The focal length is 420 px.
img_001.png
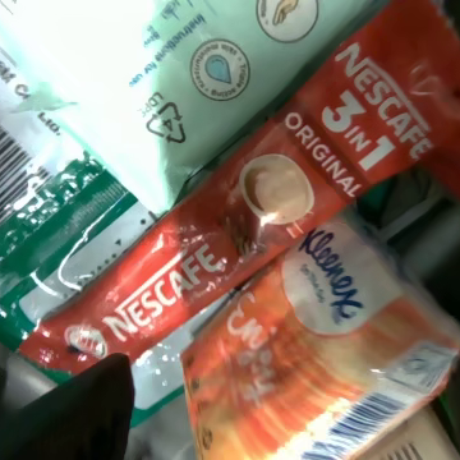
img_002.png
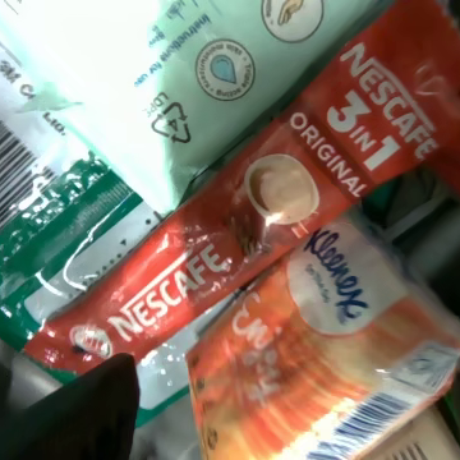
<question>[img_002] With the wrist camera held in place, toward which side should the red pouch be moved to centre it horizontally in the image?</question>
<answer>left</answer>
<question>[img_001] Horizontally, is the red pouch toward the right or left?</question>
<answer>right</answer>
